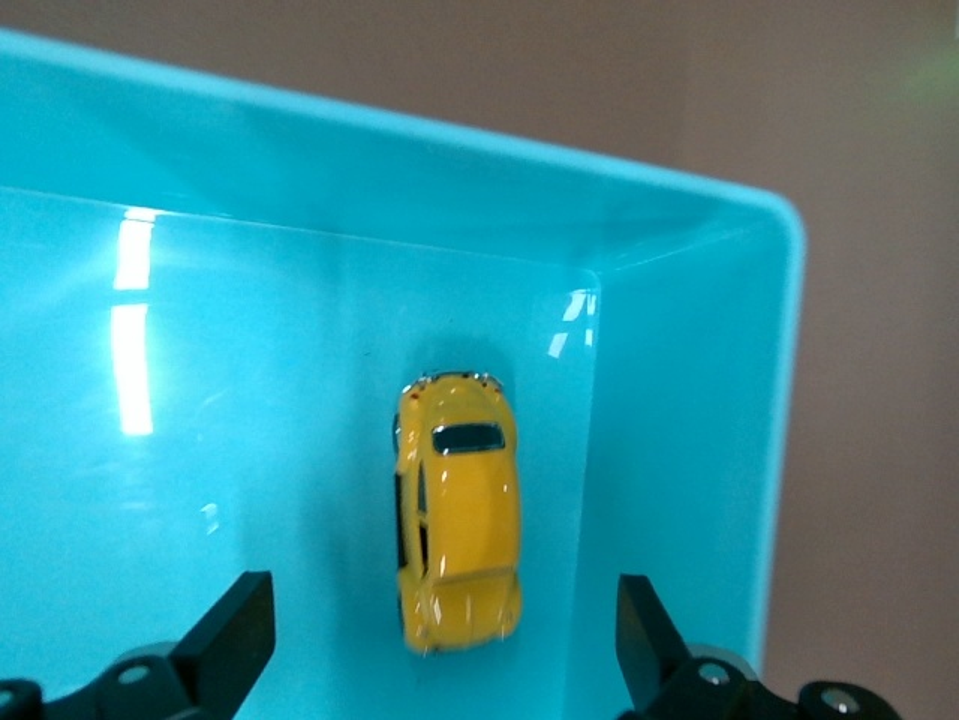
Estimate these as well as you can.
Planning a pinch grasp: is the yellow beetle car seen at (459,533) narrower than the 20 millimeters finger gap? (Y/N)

N.

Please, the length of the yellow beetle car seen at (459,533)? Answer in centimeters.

Around 8.7 centimeters.

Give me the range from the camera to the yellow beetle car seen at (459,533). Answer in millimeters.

Around 178 millimeters.

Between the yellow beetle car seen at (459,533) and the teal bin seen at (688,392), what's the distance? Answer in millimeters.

Around 87 millimeters.

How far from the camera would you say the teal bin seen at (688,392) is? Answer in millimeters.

Around 191 millimeters.

